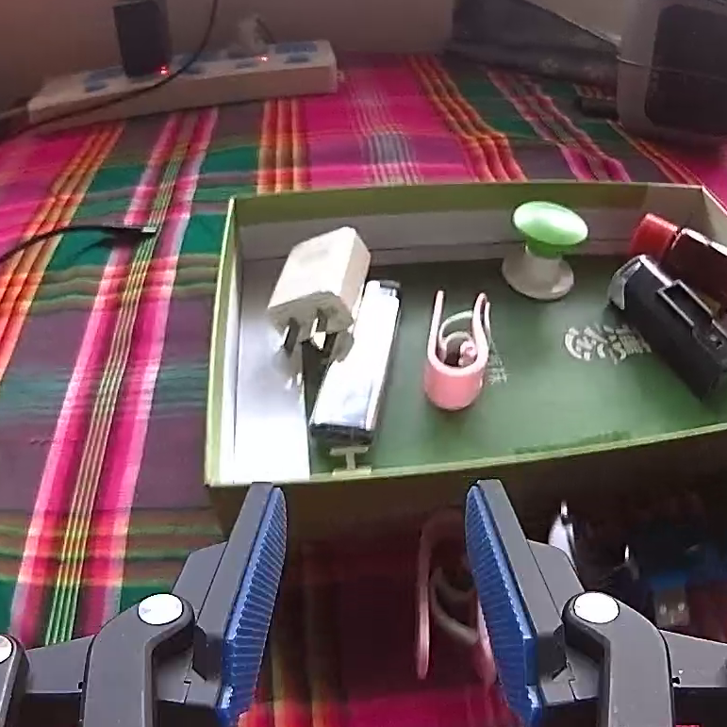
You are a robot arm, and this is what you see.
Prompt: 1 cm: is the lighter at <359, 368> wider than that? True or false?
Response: true

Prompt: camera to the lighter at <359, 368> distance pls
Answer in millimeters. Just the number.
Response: 208

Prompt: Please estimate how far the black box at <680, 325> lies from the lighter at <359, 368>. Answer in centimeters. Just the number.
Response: 13.4

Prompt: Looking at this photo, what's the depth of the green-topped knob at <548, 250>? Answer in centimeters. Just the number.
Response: 23.8

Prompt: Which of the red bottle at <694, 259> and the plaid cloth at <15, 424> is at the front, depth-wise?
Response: plaid cloth

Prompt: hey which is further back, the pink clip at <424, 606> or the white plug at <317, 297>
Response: white plug

